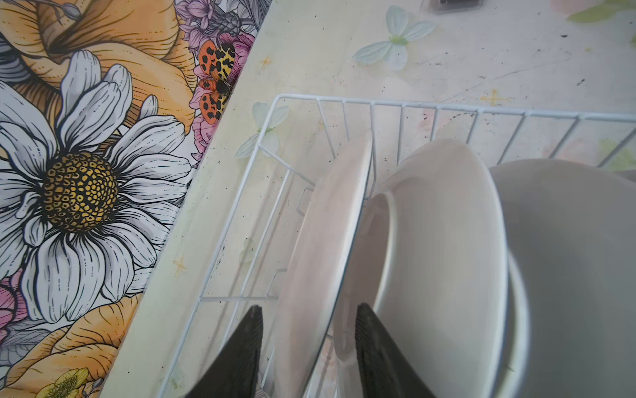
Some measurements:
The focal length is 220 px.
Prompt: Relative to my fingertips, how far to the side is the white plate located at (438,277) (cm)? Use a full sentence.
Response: Relative to the jaws, the side-to-side position of the white plate located at (438,277) is 5 cm right.

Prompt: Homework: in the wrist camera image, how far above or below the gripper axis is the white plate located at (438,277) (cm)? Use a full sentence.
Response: Viewed through the wrist-mounted camera, the white plate located at (438,277) is displaced vertically from the gripper's boresight by 2 cm up.

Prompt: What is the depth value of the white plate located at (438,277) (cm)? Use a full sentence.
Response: From the viewpoint of this photo, the white plate located at (438,277) is 9 cm away.

